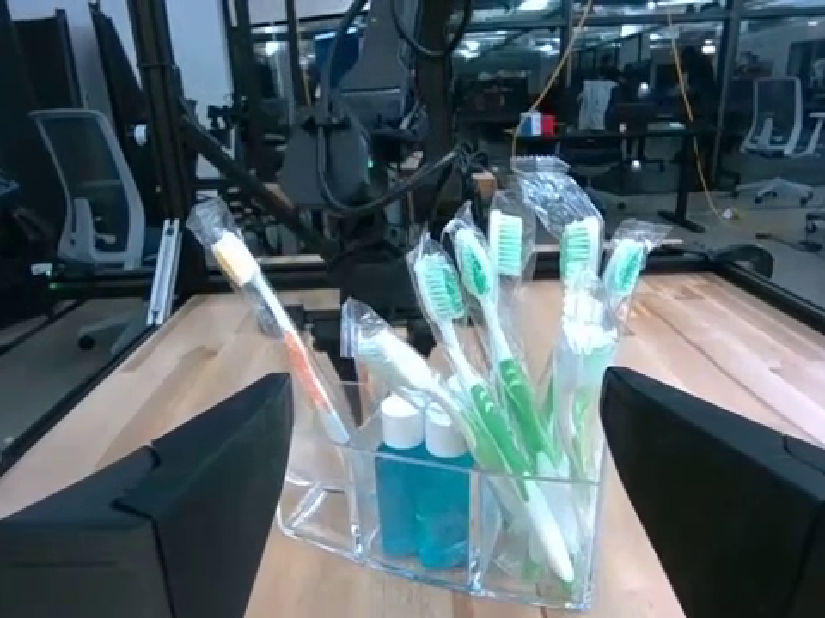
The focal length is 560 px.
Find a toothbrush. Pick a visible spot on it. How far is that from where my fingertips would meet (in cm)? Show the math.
Where the fingertips would meet: at (460, 399), depth ≈ 10.9 cm
Toothbrush: at (433, 272), depth ≈ 24.7 cm
Forward = object depth - fingertip depth = 24.7 - 10.9 = 13.8 cm
Right of the fingertips ≈ 0.2 cm
Down from the fingertips ≈ -3.3 cm
Distance = sqrt(forward^2 + right^2 + down^2) = sqrt(13.8^2 + 0.2^2 + (-3.3)^2) = 14.2 cm
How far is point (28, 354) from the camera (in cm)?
273.0
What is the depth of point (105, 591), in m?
0.049
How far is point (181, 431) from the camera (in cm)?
7.8
